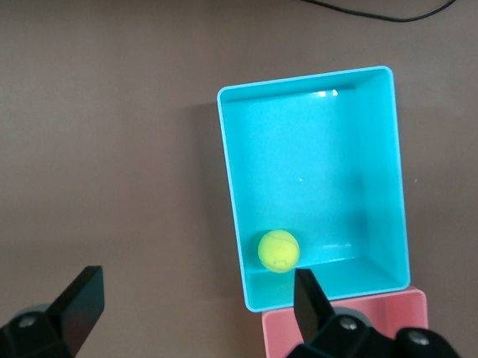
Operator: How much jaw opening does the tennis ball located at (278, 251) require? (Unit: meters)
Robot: About 0.066 metres, judging by the image.
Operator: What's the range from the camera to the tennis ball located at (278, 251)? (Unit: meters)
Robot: 0.496 metres from the camera.
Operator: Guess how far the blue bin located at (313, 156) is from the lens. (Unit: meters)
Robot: 0.547 metres, roughly.
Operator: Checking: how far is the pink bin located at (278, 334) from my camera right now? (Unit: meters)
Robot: Roughly 0.564 metres from the viewpoint.
